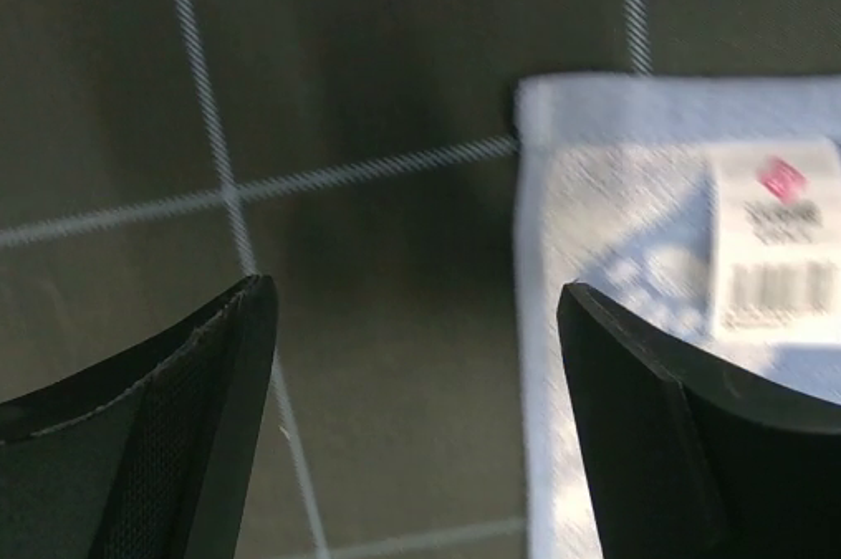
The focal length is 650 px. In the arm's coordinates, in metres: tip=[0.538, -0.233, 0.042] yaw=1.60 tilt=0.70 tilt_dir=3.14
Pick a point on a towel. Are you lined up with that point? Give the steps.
Towel: pixel (616, 189)
Going straight down, the gripper lands at: (416, 273)
Error right in the picture ≈ 0.050 m
Error up in the picture ≈ 0.022 m
Picture right, in the arm's axes = (cos(yaw), sin(yaw)) = (cos(1.60), sin(1.60)) = (-0.029, 1.000)
Picture up, in the arm's axes = (-sin(yaw), cos(yaw)) = (-1.000, -0.029)
Move = error right × picture right + error up × picture up = 0.050 × (-0.029, 1.000) + 0.022 × (-1.000, -0.029) = (-0.023, 0.049) m
Goal = tip + move = (0.538, -0.233) + (-0.023, 0.049) = (0.515, -0.184) m
Distance to move = √((-0.023)² + 0.049²) = 0.054 m
Lined up (within 0.02 m)? 0.054 ≥ 0.02, so no
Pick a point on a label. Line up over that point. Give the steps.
Label: pixel (782, 283)
Going straight down, the gripper lands at: (416, 273)
Error right in the picture ≈ 0.086 m
Error up in the picture ≈ 0.001 m
Picture right, in the arm's axes = (cos(yaw), sin(yaw)) = (cos(1.60), sin(1.60)) = (-0.029, 1.000)
Picture up, in the arm's axes = (-sin(yaw), cos(yaw)) = (-1.000, -0.029)
Move = error right × picture right + error up × picture up = 0.086 × (-0.029, 1.000) + 0.001 × (-1.000, -0.029) = (-0.003, 0.086) m
Goal = tip + move = (0.538, -0.233) + (-0.003, 0.086) = (0.535, -0.147) m
Distance to move = √((-0.003)² + 0.086²) = 0.086 m
Lined up to begin with (within 0.02 m)? 0.086 ≥ 0.02, so no
